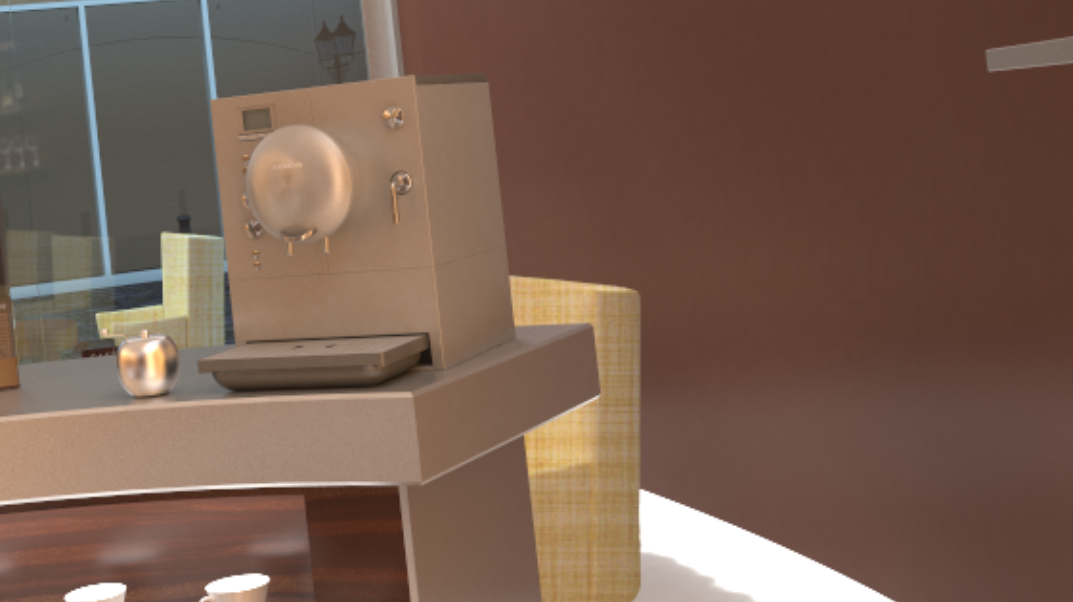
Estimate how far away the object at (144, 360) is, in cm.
199.5
